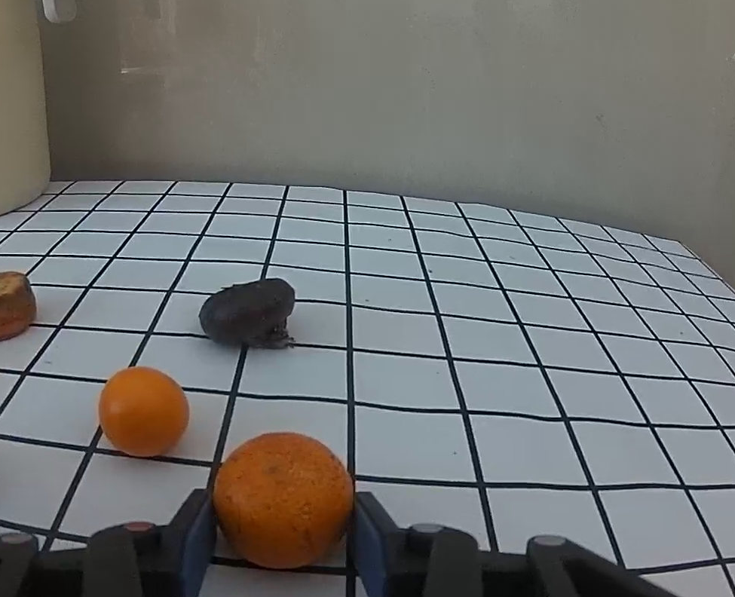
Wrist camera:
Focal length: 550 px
Query: What is the depth value of the point at 641,218? [metres]
Result: 0.505 m.
Query: Tell me the distance from the viewpoint to the spot @ 283,498. [metres]
Result: 0.123 m.
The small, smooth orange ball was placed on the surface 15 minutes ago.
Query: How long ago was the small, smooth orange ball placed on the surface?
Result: 15 minutes ago
Query: Tell me how far into the scene the point at 292,255 sits, measured from the camera. [metres]
Result: 0.337 m.
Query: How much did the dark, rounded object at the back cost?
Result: I can't tell its price from a photo.
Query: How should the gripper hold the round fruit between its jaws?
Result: Squeeze it gently and evenly from both sides so it isn't bruised or dropped.
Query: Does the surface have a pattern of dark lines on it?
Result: Yes, dark lines form a grid across the white surface.
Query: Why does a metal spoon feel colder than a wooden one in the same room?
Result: Metal conducts heat away from your hand faster than wood does.
